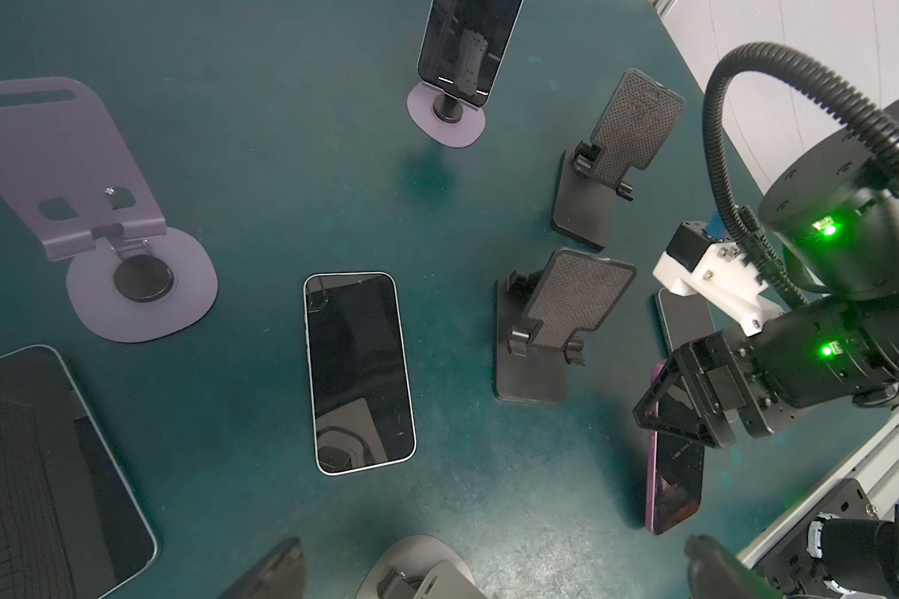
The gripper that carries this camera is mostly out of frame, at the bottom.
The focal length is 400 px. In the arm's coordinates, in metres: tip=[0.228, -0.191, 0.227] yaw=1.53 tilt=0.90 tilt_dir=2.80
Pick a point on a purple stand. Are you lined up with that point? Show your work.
Purple stand: pixel (33, 130)
Going straight down, the gripper lands at: (385, 527)
Error right in the picture ≈ -0.193 m
Error up in the picture ≈ 0.171 m
Picture right, in the arm's axes = (cos(yaw), sin(yaw)) = (cos(1.53), sin(1.53)) = (0.041, 0.999)
Picture up, in the arm's axes = (-sin(yaw), cos(yaw)) = (-0.999, 0.041)
Move = error right * picture right + error up * picture up = -0.193 * (0.041, 0.999) + 0.171 * (-0.999, 0.041) = (-0.179, -0.186) m
Target = tip + move = (0.228, -0.191) + (-0.179, -0.186) = (0.049, -0.377) m
Distance to move = sqrt((-0.179)^2 + (-0.186)^2) = 0.258 m
Lined up (within 0.02 m)? 0.258 >= 0.02, so no
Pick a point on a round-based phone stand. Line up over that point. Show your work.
Round-based phone stand: pixel (452, 128)
Going straight down, the gripper lands at: (385, 527)
Error right in the picture ≈ 0.036 m
Error up in the picture ≈ 0.370 m
Picture right, in the arm's axes = (cos(yaw), sin(yaw)) = (cos(1.53), sin(1.53)) = (0.041, 0.999)
Picture up, in the arm's axes = (-sin(yaw), cos(yaw)) = (-0.999, 0.041)
Move = error right * picture right + error up * picture up = 0.036 * (0.041, 0.999) + 0.370 * (-0.999, 0.041) = (-0.368, 0.051) m
Target = tip + move = (0.228, -0.191) + (-0.368, 0.051) = (-0.140, -0.140) m
Distance to move = sqrt((-0.368)^2 + 0.051^2) = 0.372 m
Lined up before the move (within 0.02 m)? 0.372 >= 0.02, so no
